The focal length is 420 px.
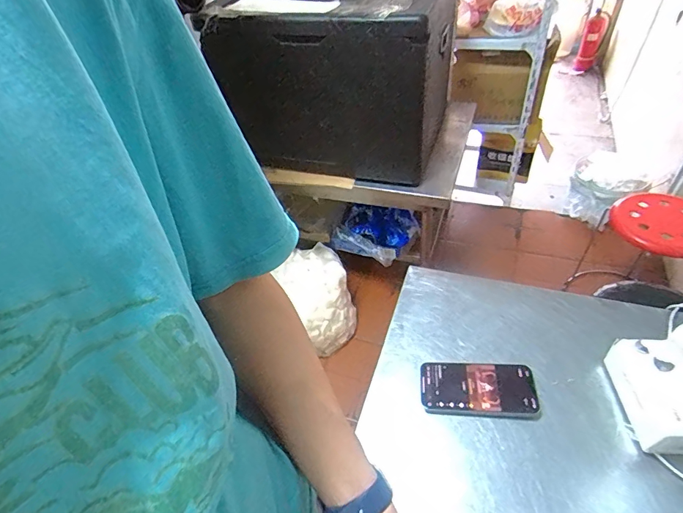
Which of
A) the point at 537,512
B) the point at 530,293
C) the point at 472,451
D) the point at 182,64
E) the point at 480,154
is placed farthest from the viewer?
the point at 480,154

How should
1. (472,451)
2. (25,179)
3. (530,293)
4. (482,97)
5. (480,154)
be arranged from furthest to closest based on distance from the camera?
(480,154)
(482,97)
(530,293)
(472,451)
(25,179)

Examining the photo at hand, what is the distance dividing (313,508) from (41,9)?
0.409 meters

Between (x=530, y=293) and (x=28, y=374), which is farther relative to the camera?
(x=530, y=293)

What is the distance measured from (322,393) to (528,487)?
0.960 ft

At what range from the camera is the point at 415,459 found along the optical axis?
501 mm

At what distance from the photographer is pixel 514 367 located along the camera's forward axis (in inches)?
21.92

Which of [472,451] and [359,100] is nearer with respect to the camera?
[472,451]

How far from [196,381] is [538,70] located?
1970 millimetres

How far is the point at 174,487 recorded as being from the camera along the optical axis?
194 millimetres

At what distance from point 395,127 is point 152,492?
44.97 inches

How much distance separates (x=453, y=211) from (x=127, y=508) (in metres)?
2.176

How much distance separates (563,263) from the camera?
71.59 inches

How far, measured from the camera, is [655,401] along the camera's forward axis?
472 mm

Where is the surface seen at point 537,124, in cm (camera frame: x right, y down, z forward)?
(93.3, -62.6, 197.9)

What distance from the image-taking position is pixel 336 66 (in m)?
1.115

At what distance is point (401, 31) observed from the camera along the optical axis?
1.009m

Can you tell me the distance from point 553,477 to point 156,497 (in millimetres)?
453

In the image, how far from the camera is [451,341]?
60.7cm

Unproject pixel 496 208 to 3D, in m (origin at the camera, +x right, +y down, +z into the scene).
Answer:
(0.821, -0.254, 2.203)

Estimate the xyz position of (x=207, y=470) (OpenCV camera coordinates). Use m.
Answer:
(-0.066, 0.106, 0.205)

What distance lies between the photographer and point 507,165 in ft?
6.990

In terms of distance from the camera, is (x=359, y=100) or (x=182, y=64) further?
(x=359, y=100)
